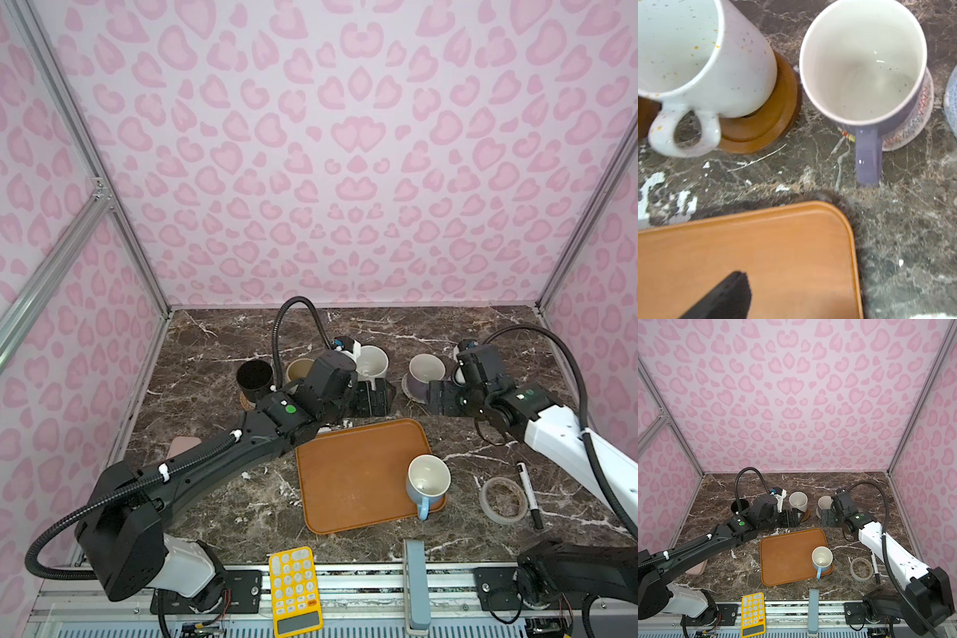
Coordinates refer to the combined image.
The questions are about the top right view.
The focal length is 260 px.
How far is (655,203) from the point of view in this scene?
33.5 cm

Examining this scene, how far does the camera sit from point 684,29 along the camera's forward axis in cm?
26.8

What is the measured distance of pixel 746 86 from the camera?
0.236m

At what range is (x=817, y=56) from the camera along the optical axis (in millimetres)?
196

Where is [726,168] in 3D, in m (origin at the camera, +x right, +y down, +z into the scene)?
(-0.068, 0.006, 0.308)

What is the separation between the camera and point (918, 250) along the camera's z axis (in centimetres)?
22.4

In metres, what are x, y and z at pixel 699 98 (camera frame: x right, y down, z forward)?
(-0.067, -0.043, 0.217)

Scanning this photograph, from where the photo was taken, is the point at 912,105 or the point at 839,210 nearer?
the point at 912,105

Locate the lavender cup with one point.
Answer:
(865, 62)

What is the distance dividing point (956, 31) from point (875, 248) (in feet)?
0.703

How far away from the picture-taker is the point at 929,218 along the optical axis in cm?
22.1

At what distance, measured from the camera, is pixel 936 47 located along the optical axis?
23.2cm

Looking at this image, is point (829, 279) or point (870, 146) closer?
point (870, 146)

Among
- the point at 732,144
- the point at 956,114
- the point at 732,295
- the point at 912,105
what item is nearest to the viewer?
the point at 732,295

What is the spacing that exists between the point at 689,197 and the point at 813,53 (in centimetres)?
20.3

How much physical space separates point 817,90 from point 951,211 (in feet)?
0.503

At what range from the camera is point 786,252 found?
0.268 meters

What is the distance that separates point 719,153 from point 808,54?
0.536 ft

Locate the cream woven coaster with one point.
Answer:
(913, 119)
